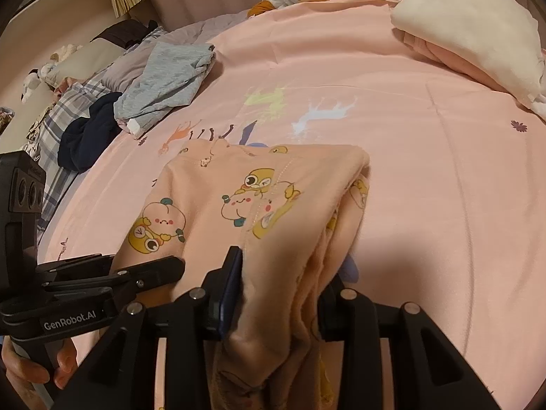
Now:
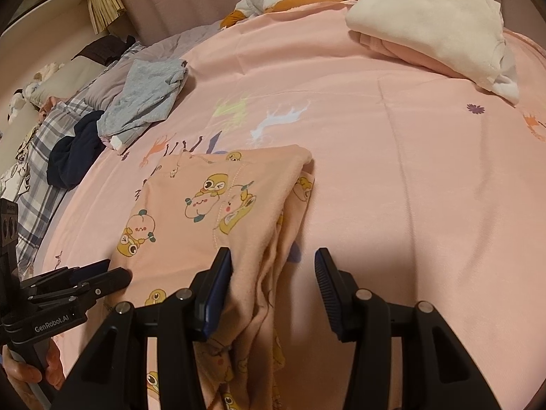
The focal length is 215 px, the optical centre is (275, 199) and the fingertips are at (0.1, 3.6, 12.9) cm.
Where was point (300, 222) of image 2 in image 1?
[355, 232]
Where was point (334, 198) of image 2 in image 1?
[391, 208]
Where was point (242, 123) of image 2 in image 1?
[281, 115]
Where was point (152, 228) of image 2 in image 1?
[182, 224]
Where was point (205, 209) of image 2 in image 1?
[247, 210]
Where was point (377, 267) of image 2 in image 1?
[437, 289]
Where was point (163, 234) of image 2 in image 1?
[196, 234]
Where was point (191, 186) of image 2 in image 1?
[230, 182]
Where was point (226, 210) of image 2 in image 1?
[266, 209]
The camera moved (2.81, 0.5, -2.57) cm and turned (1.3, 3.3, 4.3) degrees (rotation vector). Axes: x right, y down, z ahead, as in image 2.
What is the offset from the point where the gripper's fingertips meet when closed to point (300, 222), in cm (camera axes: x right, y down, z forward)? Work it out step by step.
Same point in image 1: (355, 232)
Lens distortion: too large to triangulate
Depth ≈ 14.7 cm
Right of the camera = (x - centre x) × depth / focal length = (300 - 275) × 14.7 / 215 = 1.7 cm
Down from the camera = (y - centre y) × depth / focal length = (222 - 199) × 14.7 / 215 = 1.6 cm
From the fingertips = (right, down, depth) - fingertips = (1.7, 1.6, 14.7) - (0.1, 3.6, 12.9) = (1.6, -2.0, 1.8) cm
Between the fingers? no
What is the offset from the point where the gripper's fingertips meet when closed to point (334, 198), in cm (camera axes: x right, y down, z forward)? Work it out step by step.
Same point in image 1: (391, 208)
Lens distortion: too large to triangulate
Depth ≈ 15.7 cm
Right of the camera = (x - centre x) × depth / focal length = (334 - 275) × 15.7 / 215 = 4.3 cm
Down from the camera = (y - centre y) × depth / focal length = (198 - 199) × 15.7 / 215 = -0.1 cm
From the fingertips = (right, down, depth) - fingertips = (4.3, -0.1, 15.7) - (0.1, 3.6, 12.9) = (4.2, -3.7, 2.8) cm
Between the fingers? no
